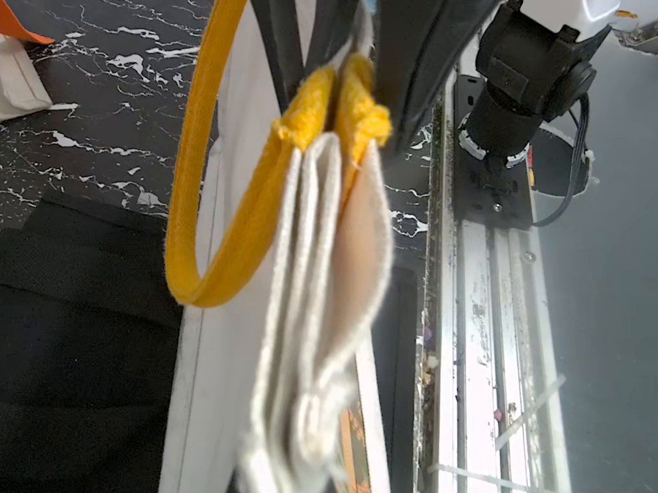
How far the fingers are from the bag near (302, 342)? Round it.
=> 3 centimeters
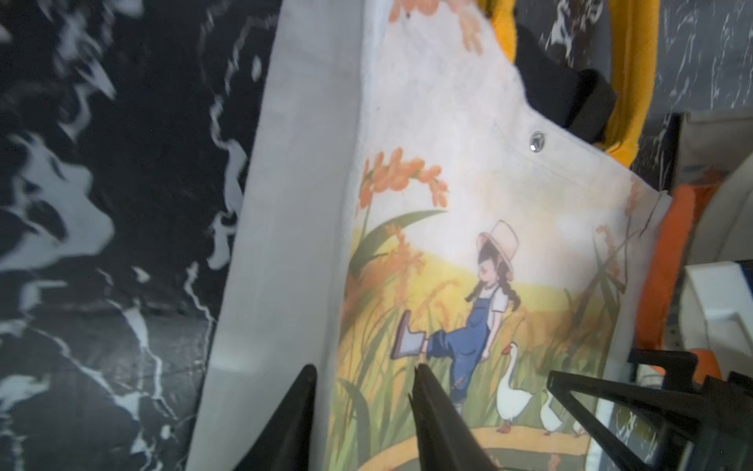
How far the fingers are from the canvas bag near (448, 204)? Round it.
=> 8 centimeters
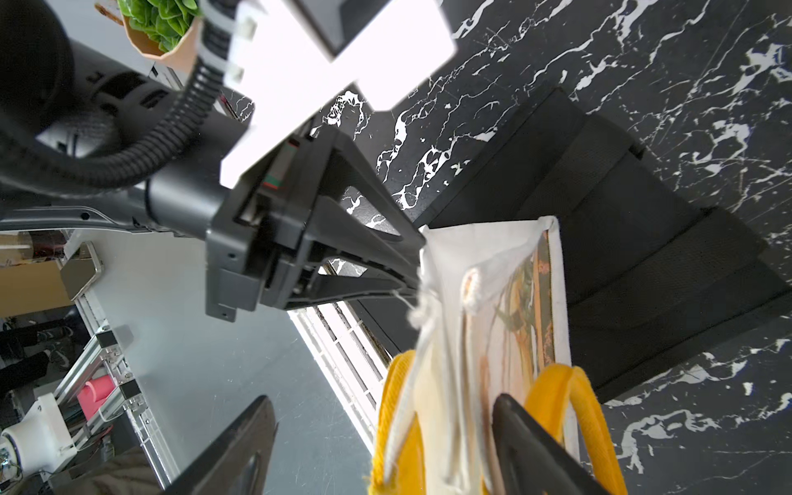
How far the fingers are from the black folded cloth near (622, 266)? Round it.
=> 28 centimeters
